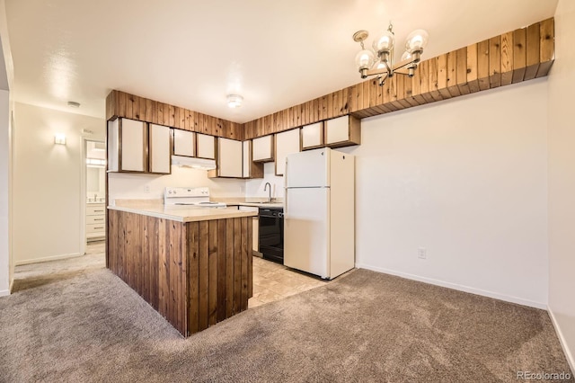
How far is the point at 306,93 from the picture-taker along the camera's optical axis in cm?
329

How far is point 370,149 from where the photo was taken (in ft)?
10.8

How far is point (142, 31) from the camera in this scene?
2.01m

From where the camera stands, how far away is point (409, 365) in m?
1.47

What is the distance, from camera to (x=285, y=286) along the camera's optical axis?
8.93 ft

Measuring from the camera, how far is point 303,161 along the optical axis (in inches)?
122

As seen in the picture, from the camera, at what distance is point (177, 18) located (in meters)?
1.87

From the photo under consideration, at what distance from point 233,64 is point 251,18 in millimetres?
708

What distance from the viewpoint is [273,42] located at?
7.18 feet

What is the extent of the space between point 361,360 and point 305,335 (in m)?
0.42

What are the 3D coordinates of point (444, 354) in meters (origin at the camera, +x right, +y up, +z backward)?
(1.01, -1.05, -1.56)

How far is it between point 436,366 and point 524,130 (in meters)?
2.22

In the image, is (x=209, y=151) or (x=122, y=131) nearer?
(x=122, y=131)

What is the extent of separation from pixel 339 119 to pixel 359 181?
0.89m

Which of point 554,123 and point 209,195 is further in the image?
point 209,195

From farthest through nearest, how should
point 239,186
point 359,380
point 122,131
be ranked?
1. point 239,186
2. point 122,131
3. point 359,380

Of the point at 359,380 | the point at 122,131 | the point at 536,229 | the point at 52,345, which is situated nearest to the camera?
the point at 359,380

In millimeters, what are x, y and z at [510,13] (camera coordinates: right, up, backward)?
(1687, 1348, -1838)

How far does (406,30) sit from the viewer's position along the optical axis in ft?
6.62

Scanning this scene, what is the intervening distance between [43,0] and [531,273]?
446cm

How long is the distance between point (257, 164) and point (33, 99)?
3.33 metres

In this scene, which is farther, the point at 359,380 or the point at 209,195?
the point at 209,195

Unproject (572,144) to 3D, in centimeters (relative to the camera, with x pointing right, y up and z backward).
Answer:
(174, 29, -149)
